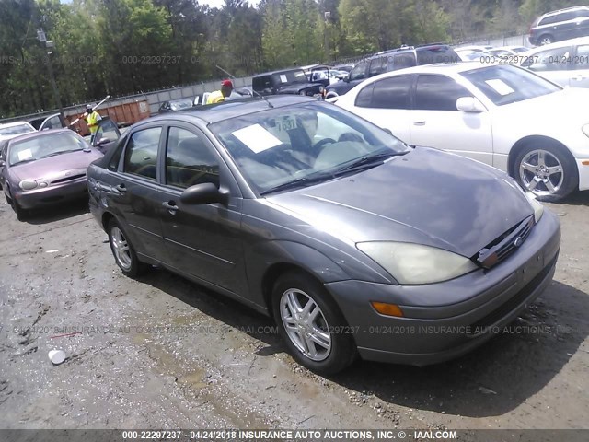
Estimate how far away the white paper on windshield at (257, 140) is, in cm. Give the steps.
Opposite edges: (231, 133), (282, 143)
Actual span ≈ 37.4 cm
Span in the image = √((282 - 231)² + (143 - 133)²) = 52 px
Focal length ≈ 530 px
Depth = focal length · actual span / span in the image = 530 · 37.4 / 52 = 381.2 cm
